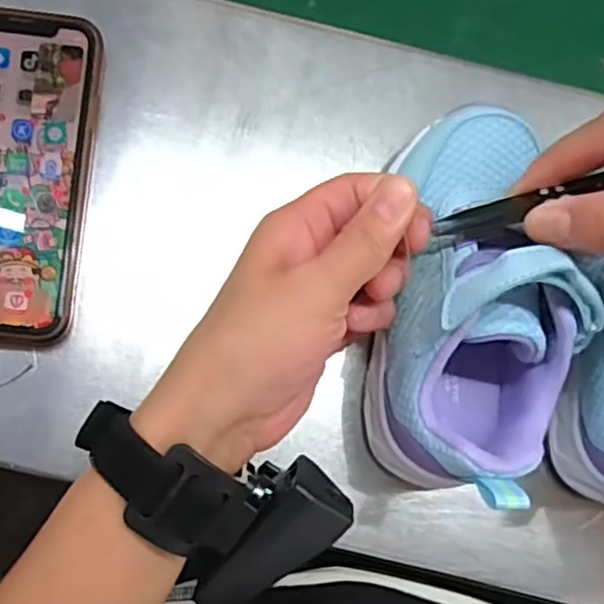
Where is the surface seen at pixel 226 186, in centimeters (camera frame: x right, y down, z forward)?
(-3.7, -5.4, 32.5)

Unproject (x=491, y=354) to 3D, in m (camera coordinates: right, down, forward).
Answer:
(0.080, 0.024, 0.317)

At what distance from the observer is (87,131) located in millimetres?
308

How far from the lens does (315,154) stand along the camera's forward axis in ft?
1.102

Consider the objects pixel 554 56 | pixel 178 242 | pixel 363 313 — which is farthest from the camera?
pixel 554 56

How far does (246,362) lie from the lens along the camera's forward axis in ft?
0.749

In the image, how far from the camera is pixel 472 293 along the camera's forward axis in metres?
0.262

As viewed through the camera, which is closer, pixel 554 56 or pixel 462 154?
pixel 462 154

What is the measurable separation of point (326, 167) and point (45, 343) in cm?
15.5

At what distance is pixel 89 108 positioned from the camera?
0.311 meters

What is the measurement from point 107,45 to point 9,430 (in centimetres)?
18.6

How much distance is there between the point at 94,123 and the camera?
1.018ft

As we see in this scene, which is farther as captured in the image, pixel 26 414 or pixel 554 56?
pixel 554 56

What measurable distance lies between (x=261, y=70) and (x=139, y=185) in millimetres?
83

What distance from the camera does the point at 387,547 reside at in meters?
0.312

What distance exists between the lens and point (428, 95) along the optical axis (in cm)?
35.0

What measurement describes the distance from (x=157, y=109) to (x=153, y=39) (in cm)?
3.5

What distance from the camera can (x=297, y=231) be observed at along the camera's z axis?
26.0cm

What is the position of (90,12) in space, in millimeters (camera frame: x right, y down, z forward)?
(-102, -137, 321)

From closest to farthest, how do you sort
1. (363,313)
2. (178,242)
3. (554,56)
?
(363,313)
(178,242)
(554,56)

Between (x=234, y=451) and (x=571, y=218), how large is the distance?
0.462ft

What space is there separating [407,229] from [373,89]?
10.8cm

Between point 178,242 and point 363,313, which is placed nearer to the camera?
point 363,313
